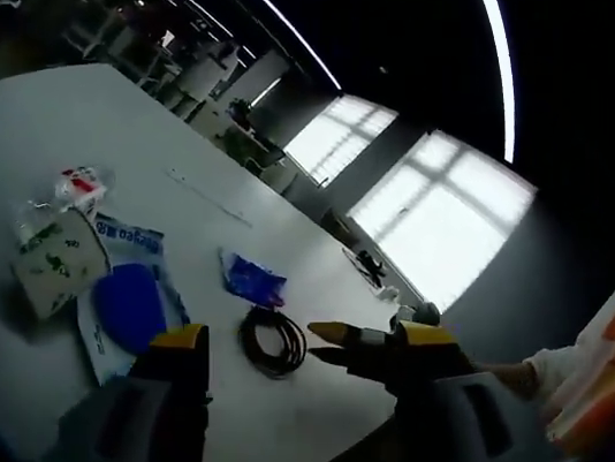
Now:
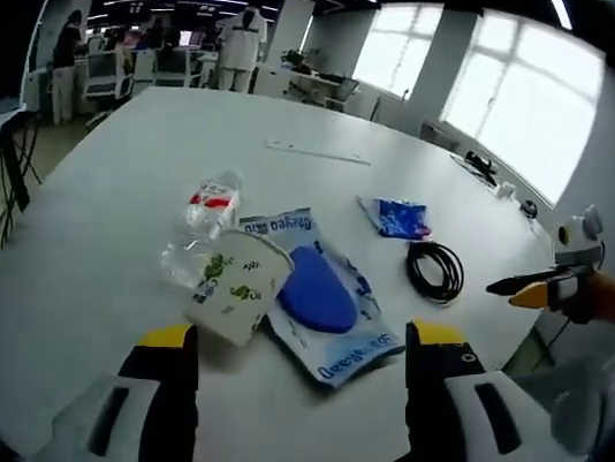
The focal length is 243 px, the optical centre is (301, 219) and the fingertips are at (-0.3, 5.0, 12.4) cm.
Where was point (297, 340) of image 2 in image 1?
[95, 343]
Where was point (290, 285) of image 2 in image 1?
[110, 291]
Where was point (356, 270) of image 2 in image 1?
[184, 309]
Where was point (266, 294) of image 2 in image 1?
[75, 277]
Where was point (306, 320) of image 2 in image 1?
[109, 328]
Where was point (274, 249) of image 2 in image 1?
[98, 241]
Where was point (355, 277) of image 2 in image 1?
[180, 315]
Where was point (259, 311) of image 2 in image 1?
[64, 290]
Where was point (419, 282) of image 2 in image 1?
[252, 346]
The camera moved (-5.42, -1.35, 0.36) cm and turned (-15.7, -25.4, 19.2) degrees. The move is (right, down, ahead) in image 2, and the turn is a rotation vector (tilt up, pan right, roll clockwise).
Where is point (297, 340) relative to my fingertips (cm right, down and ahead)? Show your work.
In image 1: (95, 343)
Lens distortion: too large to triangulate
Depth by eye: about 19.3 cm
Right of the camera: about -0.4 cm
Down from the camera: about 10.5 cm
From the fingertips = (right, down, depth) - fingertips = (-0.4, 10.5, 19.3) - (-0.3, 5.0, 12.4) = (-0.1, 5.5, 6.9) cm
Between the fingers? no
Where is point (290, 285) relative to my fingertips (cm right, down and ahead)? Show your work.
In image 1: (110, 291)
Lens distortion: too large to triangulate
Depth by eye: about 23.8 cm
Right of the camera = (x - centre x) * depth / focal length = (290 - 301) * 23.8 / 243 = -1.1 cm
Down from the camera = (y - centre y) * depth / focal length = (285 - 219) * 23.8 / 243 = 6.5 cm
From the fingertips = (right, down, depth) - fingertips = (-1.1, 6.5, 23.8) - (-0.3, 5.0, 12.4) = (-0.8, 1.5, 11.4) cm
Between the fingers? no
